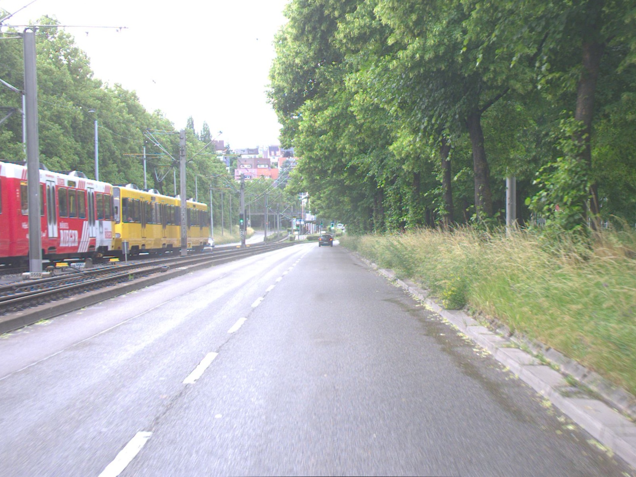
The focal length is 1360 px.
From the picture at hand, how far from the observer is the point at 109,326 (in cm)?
1982

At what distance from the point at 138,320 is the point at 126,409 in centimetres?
994

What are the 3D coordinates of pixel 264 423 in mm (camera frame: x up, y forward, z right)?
(-1376, 10242, -398)

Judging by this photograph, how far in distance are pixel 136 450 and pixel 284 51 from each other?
32.5 metres

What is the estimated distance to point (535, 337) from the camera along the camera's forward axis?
50.7 ft

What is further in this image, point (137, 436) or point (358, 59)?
point (358, 59)

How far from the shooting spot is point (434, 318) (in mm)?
20953

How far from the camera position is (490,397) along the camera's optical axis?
11678mm

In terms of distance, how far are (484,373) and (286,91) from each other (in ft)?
86.7

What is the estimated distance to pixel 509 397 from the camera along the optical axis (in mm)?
11767

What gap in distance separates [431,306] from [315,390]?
12.3 meters

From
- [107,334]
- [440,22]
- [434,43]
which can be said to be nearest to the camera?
[107,334]

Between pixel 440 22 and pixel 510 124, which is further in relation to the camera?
pixel 510 124

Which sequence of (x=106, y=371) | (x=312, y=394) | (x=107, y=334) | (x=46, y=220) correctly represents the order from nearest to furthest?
(x=312, y=394)
(x=106, y=371)
(x=107, y=334)
(x=46, y=220)

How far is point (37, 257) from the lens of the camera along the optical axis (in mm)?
46539

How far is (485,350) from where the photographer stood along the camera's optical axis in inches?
628

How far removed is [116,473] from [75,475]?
0.84ft

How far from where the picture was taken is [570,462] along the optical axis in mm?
8740

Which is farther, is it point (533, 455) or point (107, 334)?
point (107, 334)

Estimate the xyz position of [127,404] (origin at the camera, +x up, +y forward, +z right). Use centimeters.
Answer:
(-137, 1128, -157)

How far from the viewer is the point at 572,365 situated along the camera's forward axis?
1274 cm

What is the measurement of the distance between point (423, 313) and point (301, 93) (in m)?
17.8

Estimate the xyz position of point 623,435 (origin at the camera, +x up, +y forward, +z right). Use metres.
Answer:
(-1.29, 8.94, 2.01)
